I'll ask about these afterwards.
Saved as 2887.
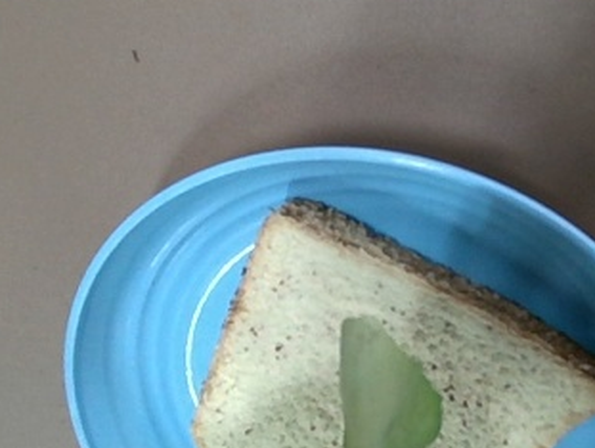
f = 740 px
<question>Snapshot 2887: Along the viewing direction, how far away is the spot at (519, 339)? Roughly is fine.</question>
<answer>Around 19 cm</answer>
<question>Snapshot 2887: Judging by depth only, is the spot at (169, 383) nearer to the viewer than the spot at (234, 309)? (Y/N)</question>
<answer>N</answer>
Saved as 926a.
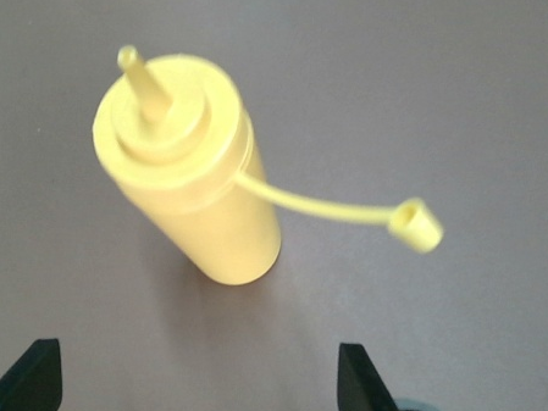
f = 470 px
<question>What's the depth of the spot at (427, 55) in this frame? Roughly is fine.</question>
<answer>Around 37 cm</answer>
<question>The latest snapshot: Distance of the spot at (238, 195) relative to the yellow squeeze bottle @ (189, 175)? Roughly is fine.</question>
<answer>Around 3 cm</answer>
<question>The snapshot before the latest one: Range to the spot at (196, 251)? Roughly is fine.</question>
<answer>Around 23 cm</answer>
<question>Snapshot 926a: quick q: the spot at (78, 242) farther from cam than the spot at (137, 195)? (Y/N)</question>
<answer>Y</answer>
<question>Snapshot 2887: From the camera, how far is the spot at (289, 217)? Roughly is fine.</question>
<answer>Around 20 cm</answer>
